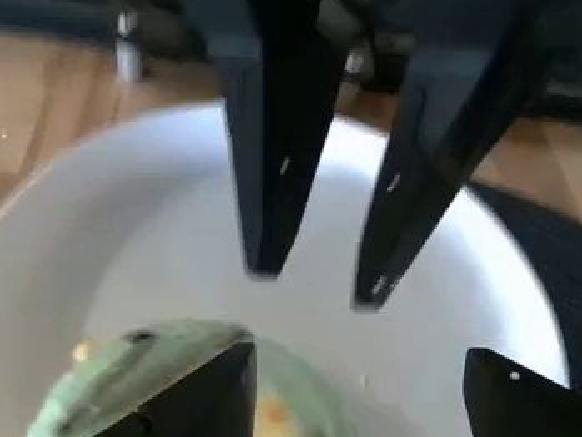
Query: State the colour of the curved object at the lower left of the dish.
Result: It is mostly pale green, with some dark and orange-tan patches.
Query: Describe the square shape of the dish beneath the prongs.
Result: The dish is not square; it has a rounded, curved rim.
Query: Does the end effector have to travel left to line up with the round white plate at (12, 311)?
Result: Yes
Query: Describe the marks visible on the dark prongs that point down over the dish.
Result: The dark prongs have small, pale, scratch-like marks on them.
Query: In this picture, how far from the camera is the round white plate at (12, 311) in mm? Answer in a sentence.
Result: From where the picture was taken, the round white plate at (12, 311) is about 153 millimetres away.
